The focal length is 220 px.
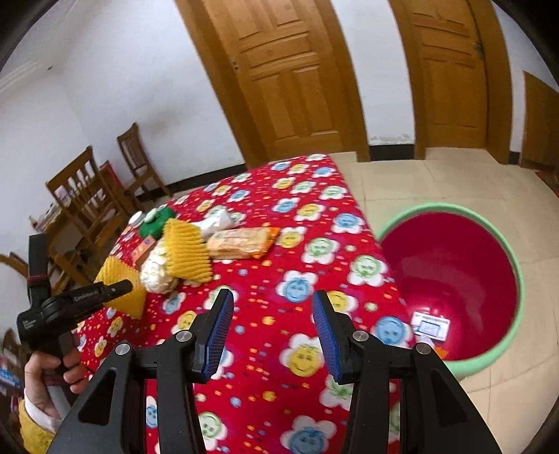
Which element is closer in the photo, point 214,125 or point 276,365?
point 276,365

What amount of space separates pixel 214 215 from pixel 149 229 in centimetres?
18.6

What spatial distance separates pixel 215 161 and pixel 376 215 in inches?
55.00

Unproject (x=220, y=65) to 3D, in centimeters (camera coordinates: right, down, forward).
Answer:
(-39.6, -127.3, 116.9)

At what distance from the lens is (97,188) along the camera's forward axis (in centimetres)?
104.0

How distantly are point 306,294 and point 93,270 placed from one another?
6.043ft

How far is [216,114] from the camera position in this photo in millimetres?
1422

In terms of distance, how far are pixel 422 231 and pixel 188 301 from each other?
1.149 ft

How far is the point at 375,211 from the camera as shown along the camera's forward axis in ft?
3.46

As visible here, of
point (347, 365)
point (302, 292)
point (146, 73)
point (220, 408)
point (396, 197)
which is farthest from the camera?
point (146, 73)

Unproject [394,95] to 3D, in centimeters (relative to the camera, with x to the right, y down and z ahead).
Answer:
(76.3, -91.0, 99.5)

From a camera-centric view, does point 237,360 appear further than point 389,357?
Yes

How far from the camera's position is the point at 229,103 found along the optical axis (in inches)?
53.00

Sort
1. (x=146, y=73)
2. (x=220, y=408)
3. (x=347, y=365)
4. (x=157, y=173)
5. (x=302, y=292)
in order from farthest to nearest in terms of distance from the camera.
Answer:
(x=157, y=173) > (x=146, y=73) > (x=302, y=292) > (x=220, y=408) > (x=347, y=365)

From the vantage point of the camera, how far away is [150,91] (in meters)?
1.31

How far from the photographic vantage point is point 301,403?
12.9cm

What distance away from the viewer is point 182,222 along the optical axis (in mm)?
263

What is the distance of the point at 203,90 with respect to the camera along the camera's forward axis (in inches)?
50.31

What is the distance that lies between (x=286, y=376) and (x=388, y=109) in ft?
4.98

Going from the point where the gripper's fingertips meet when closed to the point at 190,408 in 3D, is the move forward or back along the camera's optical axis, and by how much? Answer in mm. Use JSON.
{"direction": "back", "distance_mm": 84}

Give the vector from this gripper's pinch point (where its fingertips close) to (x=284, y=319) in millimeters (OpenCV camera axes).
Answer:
(8, 38, 61)

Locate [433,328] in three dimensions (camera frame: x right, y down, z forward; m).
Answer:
(0.320, 0.181, 0.322)

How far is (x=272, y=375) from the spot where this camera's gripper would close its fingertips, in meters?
0.08

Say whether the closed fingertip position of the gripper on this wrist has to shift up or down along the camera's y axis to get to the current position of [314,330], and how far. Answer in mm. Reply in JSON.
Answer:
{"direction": "down", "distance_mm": 42}

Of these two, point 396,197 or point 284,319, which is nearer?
point 284,319

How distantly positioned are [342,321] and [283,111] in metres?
1.74

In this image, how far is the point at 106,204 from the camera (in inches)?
45.00
